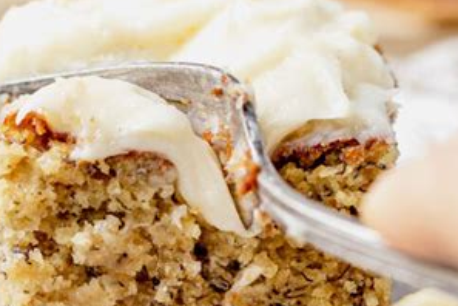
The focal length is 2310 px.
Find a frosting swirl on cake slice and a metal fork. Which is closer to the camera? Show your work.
Frosting swirl on cake slice: pixel (216, 31), depth ≈ 39.2 cm
Metal fork: pixel (276, 197), depth ≈ 35.1 cm
Depths: 35.1 < 39.2
Answer: metal fork
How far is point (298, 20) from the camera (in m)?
0.40
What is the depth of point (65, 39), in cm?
39.2
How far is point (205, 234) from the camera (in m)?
0.39
